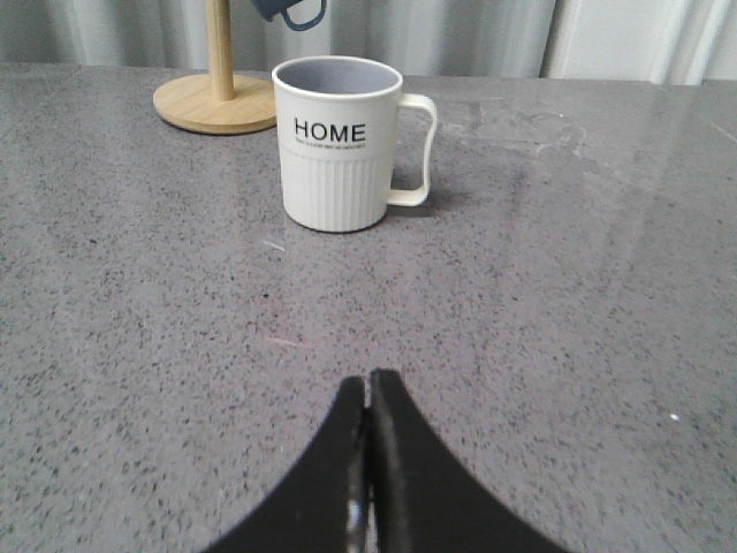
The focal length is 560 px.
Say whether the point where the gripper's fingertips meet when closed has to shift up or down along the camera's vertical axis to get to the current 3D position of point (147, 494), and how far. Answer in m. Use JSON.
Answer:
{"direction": "down", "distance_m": 0.055}

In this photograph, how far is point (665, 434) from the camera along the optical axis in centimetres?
25.0

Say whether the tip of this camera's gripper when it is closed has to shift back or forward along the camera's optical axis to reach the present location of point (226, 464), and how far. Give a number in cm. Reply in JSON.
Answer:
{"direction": "forward", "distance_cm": 10.9}

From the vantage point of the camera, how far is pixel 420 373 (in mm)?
272

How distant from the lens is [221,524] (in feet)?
0.674

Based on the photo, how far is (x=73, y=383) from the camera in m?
0.257

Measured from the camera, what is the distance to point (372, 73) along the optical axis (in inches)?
14.53

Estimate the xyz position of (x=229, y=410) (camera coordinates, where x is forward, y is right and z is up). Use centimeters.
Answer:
(24.8, -6.3, -6.4)

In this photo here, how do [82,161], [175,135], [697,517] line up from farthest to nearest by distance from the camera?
[175,135] → [82,161] → [697,517]

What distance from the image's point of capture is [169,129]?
1.637 feet

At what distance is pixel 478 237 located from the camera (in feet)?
1.241

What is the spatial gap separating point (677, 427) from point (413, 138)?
1.096 ft

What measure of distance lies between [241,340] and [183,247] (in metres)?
0.098

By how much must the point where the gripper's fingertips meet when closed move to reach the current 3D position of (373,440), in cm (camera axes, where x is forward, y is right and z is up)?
(-2.7, -0.1, 0.4)

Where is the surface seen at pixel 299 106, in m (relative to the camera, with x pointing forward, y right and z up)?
(0.320, -0.041, 0.089)

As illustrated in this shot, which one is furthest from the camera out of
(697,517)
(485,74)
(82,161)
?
(485,74)

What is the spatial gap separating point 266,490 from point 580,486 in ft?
0.406

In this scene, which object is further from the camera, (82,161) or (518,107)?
(518,107)

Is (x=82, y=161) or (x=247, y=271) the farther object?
(x=82, y=161)

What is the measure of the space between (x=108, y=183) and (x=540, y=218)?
31.3 cm

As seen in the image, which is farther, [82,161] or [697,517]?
[82,161]

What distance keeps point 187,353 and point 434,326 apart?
126 millimetres

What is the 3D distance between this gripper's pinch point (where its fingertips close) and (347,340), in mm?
172

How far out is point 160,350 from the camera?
0.907 ft

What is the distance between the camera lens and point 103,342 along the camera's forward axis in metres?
0.279

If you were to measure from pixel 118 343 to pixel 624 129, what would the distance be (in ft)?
1.618

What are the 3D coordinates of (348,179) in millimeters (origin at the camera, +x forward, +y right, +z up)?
(345, -15, 52)
